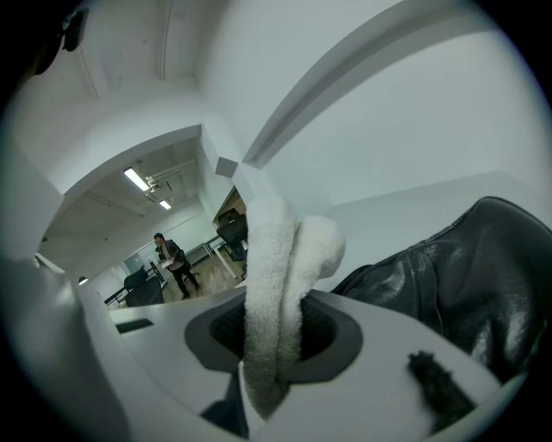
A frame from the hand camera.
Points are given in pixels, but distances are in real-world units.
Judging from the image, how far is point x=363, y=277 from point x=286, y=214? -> 197 millimeters
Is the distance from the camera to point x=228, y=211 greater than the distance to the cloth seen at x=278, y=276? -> yes
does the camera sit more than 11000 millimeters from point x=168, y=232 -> no
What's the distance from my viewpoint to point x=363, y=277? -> 187 millimeters
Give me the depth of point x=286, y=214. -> 87 millimeters
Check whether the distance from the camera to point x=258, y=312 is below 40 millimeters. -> no
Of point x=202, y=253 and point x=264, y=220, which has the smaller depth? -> point x=264, y=220
